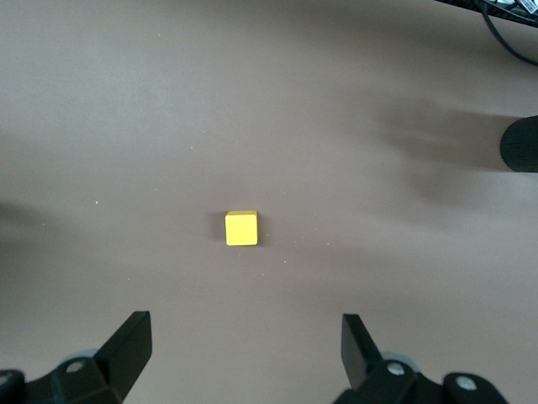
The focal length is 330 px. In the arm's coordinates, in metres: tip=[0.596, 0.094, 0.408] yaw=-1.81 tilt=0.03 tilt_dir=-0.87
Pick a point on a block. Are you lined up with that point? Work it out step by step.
Block: pixel (241, 222)
Going straight down, the gripper lands at: (259, 215)
Gap right in the picture ≈ -0.028 m
Gap up in the picture ≈ -0.005 m
Picture right, in the arm's axes = (cos(yaw), sin(yaw)) = (cos(-1.81), sin(-1.81)) = (-0.237, -0.972)
Picture up, in the arm's axes = (-sin(yaw), cos(yaw)) = (0.972, -0.237)
Move = gap right · picture right + gap up · picture up = -0.028 · (-0.237, -0.972) + (-0.005) · (0.972, -0.237) = (0.002, 0.028) m
New position = tip + move = (0.596, 0.094) + (0.002, 0.028) = (0.598, 0.122) m
Distance to move = √(0.002² + 0.028²) = 0.028 m
Lined up (within 0.02 m)? 0.028 ≥ 0.02, so no
